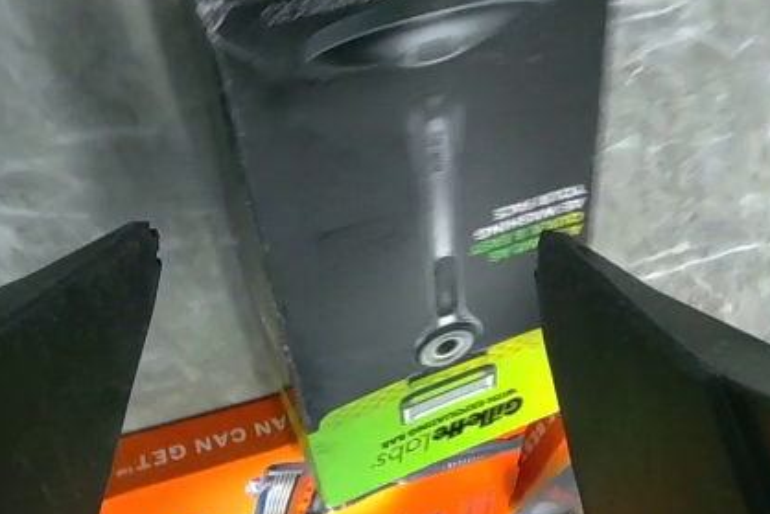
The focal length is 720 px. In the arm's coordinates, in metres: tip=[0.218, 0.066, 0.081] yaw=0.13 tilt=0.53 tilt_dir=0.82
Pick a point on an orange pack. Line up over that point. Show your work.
Orange pack: at (216, 511)
Spot straight below the gripper: (307, 182)
Error right in the image ≈ -0.032 m
Error up in the image ≈ -0.161 m
Image right, in the arm's axes = (cos(yaw), sin(yaw)) = (cos(0.13), sin(0.13)) = (0.992, 0.130)
Image up, in the arm's axes = (-sin(yaw), cos(yaw)) = (-0.130, 0.992)
Move = error right * image right + error up * image up = -0.032 * (0.992, 0.130) + (-0.161) * (-0.130, 0.992) = (-0.011, -0.164) m
Goal = tip + move = (0.218, 0.066) + (-0.011, -0.164) = (0.207, -0.098) m
Distance to move = sqrt((-0.011)^2 + (-0.164)^2) = 0.164 m
Already lined up (within 0.02 m)? 0.164 >= 0.02, so no
